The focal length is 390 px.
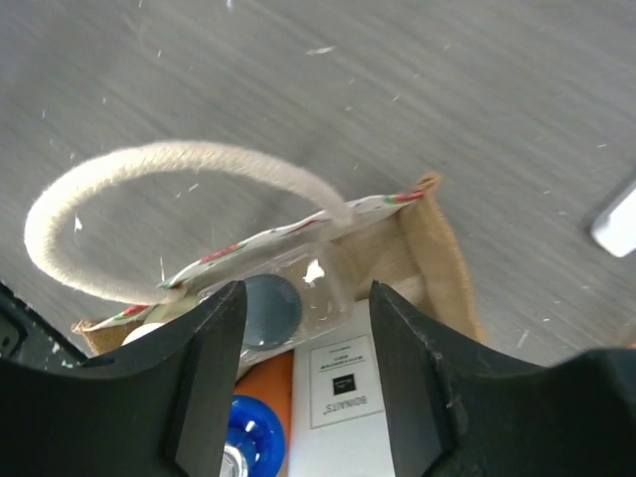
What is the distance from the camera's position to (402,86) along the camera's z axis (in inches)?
13.61

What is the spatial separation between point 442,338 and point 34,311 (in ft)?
1.453

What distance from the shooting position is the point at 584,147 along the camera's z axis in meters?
0.323

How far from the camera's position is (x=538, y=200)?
0.328m

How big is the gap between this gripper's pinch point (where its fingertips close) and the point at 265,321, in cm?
3.7

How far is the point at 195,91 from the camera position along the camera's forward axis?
37.4 centimetres

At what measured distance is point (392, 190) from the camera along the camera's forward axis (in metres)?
0.346

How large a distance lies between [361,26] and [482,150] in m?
0.156

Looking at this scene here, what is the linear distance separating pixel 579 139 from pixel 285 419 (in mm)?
321

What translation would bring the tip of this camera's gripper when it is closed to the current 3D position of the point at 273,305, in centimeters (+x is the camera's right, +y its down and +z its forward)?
(-1.5, 1.0, 2.7)

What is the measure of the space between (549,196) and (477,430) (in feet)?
1.078

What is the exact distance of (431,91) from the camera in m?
0.342

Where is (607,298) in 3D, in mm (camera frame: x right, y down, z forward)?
(244, 46, 319)

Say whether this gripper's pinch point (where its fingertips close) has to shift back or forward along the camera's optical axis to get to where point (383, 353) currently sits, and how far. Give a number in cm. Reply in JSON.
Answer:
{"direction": "back", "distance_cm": 3.0}

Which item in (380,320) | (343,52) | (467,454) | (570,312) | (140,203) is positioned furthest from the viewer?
(140,203)

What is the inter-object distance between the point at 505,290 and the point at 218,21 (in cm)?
36.2

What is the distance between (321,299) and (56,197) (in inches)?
4.69

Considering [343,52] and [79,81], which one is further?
[79,81]

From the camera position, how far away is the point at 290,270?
0.190 m

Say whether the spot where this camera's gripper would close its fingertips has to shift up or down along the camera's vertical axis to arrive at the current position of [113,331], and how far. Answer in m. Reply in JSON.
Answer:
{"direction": "down", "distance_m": 0.034}

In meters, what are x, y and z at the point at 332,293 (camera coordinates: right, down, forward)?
(0.010, 0.025, 0.194)

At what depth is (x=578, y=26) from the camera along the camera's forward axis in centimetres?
32.6

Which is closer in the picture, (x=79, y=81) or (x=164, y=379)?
(x=164, y=379)

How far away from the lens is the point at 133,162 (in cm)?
11.2

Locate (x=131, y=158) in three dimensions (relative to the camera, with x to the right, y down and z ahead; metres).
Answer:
(-0.052, -0.024, 0.112)

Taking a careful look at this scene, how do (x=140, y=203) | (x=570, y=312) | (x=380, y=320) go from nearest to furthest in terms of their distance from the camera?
(x=380, y=320) < (x=570, y=312) < (x=140, y=203)

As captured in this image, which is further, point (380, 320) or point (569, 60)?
point (569, 60)
